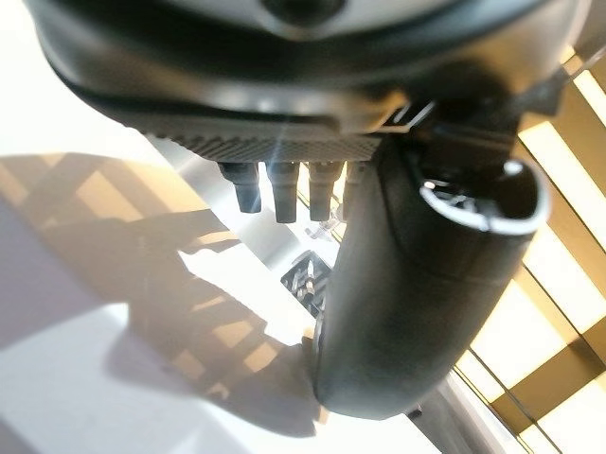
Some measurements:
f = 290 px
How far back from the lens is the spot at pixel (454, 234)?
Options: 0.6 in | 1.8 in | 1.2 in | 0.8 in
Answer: 1.8 in
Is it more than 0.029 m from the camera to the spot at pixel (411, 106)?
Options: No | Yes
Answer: Yes
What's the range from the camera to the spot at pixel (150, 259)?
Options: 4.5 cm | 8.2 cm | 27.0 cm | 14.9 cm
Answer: 8.2 cm
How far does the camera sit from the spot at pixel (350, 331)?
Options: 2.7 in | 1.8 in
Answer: 2.7 in
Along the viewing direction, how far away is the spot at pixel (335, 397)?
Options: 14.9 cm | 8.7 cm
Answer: 8.7 cm
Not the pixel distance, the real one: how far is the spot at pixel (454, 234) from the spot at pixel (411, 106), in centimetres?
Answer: 2.4 cm
